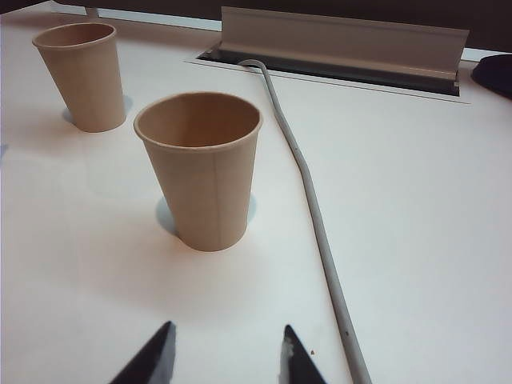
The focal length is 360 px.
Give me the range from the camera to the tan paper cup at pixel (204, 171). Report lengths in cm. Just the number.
20.6
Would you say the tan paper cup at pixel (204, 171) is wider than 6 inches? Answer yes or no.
No
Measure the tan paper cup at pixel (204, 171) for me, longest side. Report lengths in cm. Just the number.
10.8
